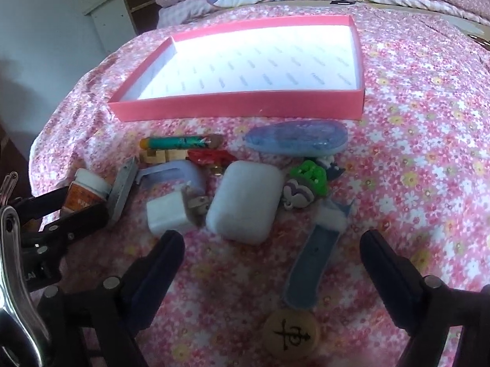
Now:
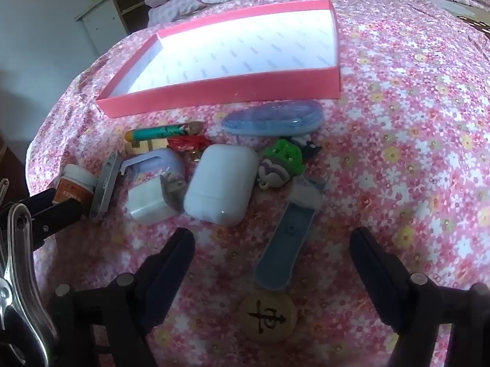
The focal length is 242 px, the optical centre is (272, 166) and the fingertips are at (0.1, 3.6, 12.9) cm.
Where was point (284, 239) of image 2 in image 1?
[309, 260]
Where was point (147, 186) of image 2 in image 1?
[167, 199]
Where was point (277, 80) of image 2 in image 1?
[301, 98]
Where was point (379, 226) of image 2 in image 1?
[398, 248]
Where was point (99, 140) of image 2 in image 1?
[109, 144]
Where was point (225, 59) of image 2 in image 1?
[243, 70]
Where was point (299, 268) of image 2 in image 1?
[323, 287]
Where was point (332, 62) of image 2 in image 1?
[353, 82]
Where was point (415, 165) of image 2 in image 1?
[432, 190]
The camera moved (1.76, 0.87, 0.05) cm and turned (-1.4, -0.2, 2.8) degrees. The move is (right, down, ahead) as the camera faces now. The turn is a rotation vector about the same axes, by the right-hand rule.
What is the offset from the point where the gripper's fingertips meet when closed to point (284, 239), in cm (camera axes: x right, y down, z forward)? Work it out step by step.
In image 1: (309, 260)
Lens distortion: too large to triangulate
Depth by eye ≈ 13.0 cm
Right of the camera ≈ 0.7 cm
Down from the camera ≈ 4.1 cm
From the fingertips = (right, down, depth) - fingertips = (0.7, 4.1, 13.0) - (0.1, 3.6, 12.9) = (0.6, 0.5, 0.1) cm
Between the fingers? yes
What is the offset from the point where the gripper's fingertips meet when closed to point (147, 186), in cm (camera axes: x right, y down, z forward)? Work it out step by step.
In image 1: (167, 199)
Lens distortion: too large to triangulate
Depth by eye ≈ 15.1 cm
Right of the camera ≈ -8.6 cm
Down from the camera ≈ 1.4 cm
From the fingertips = (right, down, depth) - fingertips = (-8.6, 1.4, 15.1) - (0.1, 3.6, 12.9) = (-8.7, -2.2, 2.2) cm
Between the fingers? no
